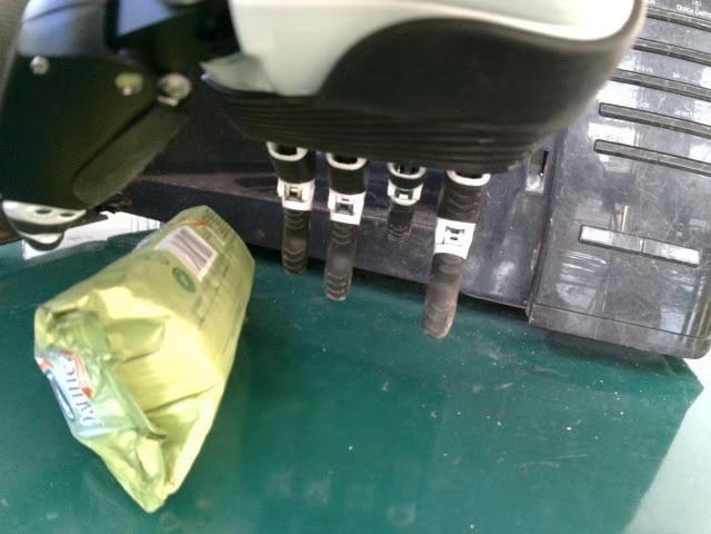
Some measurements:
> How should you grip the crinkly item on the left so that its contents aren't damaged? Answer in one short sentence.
Close your fingers gently around its middle and avoid squeezing hard, as the soft wrapper may hold something breakable.
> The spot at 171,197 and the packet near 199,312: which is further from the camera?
the spot at 171,197
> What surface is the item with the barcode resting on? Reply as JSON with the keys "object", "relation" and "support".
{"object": "packet", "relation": "on", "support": "green surface"}
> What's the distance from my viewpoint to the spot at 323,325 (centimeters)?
around 19.2 centimeters
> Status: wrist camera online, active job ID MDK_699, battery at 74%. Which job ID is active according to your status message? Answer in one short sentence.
The active job ID is MDK_699.
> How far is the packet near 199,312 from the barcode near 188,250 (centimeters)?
around 2.5 centimeters
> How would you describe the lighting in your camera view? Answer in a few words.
Bright, with some glare and reflections.
